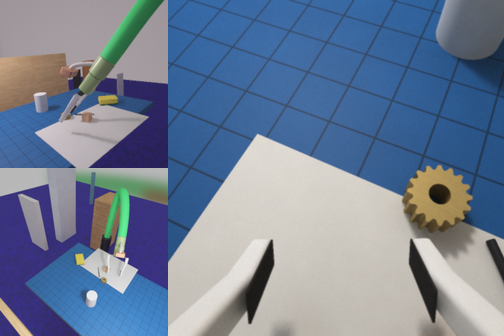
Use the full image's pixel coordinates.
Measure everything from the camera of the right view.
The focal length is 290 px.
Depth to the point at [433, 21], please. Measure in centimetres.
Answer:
26.9 centimetres
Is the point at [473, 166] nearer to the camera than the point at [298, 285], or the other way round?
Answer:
The point at [298, 285]
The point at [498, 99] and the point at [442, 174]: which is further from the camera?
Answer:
The point at [498, 99]
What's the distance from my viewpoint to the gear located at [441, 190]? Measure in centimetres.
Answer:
18.4 centimetres
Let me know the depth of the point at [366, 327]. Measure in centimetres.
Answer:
16.5 centimetres
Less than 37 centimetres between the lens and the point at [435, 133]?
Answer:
Yes
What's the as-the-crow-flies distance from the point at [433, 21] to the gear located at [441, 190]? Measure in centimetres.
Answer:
17.6 centimetres
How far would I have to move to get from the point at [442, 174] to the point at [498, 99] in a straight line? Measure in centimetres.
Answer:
10.0 centimetres
